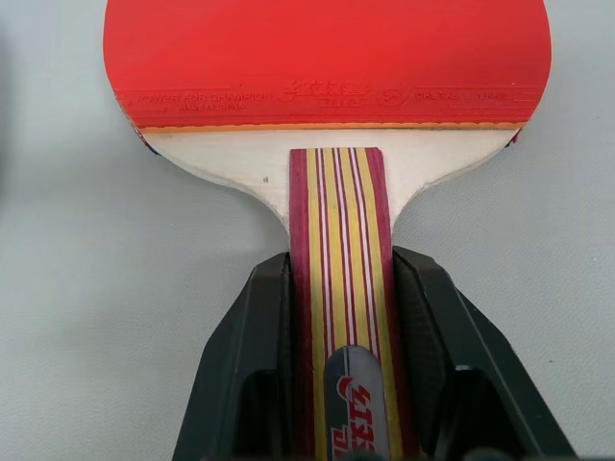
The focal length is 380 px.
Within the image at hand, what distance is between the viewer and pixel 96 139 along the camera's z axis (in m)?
0.126

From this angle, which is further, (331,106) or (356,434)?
(331,106)

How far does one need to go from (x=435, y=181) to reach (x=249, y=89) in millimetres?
59

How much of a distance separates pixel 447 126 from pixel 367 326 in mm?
64

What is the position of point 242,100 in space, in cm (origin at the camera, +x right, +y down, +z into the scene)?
(-1.7, -3.8, 10.9)

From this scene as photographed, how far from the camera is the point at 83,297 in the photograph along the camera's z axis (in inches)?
4.12

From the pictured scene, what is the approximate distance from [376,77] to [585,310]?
88 mm

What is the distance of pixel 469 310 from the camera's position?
6.6 centimetres

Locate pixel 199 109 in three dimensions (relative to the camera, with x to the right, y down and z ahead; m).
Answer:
(-0.030, -0.035, 0.108)

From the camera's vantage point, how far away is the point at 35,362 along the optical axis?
0.329ft

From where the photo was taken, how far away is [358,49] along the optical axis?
112 millimetres

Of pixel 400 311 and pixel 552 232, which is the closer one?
pixel 400 311

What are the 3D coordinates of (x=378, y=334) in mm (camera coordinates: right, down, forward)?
(16, 21, 78)

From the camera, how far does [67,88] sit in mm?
133

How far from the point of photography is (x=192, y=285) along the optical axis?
107 mm

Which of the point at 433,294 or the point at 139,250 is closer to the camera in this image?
the point at 433,294

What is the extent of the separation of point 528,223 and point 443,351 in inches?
2.93

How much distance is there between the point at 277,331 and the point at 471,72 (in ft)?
0.318

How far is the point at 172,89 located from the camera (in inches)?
4.32

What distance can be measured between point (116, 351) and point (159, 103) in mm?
70

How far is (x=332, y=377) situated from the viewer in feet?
0.244
